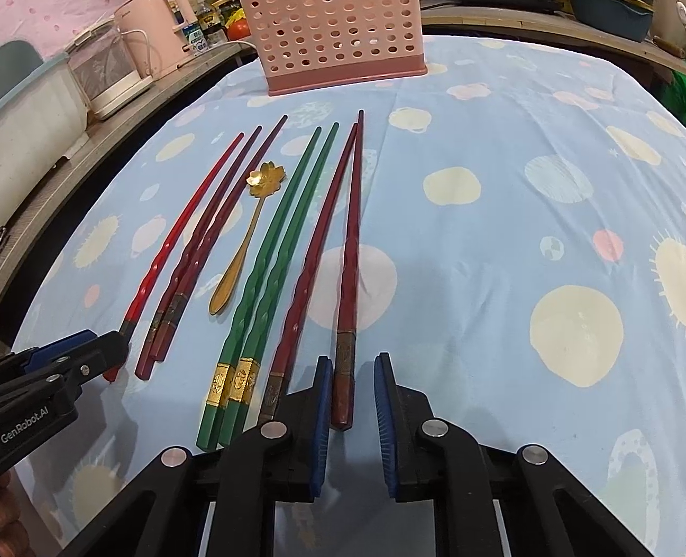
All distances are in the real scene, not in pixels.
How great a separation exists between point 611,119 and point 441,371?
283mm

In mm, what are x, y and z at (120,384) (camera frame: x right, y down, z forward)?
(-126, 59, 147)

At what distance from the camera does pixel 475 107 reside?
0.23 m

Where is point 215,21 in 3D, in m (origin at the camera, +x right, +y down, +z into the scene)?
(-0.414, -0.820, 0.744)

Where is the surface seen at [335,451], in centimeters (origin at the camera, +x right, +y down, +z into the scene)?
(-0.3, 6.3, 10.8)

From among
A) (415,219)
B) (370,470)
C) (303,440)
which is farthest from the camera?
(415,219)

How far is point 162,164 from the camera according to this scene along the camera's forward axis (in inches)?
11.63

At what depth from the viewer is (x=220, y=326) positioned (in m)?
0.15

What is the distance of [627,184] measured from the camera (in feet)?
0.48

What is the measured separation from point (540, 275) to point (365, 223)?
3.66 inches

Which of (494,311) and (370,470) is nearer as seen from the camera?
(370,470)

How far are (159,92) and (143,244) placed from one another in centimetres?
37.9

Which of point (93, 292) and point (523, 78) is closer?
point (93, 292)

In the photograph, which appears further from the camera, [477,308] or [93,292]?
[93,292]

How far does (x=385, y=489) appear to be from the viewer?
0.10 meters

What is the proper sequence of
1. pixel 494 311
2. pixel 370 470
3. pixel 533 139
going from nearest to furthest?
pixel 370 470 < pixel 494 311 < pixel 533 139

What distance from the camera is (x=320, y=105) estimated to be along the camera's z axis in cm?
28.0

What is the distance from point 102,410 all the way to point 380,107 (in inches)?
11.91

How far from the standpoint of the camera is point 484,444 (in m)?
0.10

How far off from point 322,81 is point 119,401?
1.153 feet

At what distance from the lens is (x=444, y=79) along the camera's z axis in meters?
0.28

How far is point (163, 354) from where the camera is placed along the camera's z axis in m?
0.15

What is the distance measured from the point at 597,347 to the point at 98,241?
371 mm
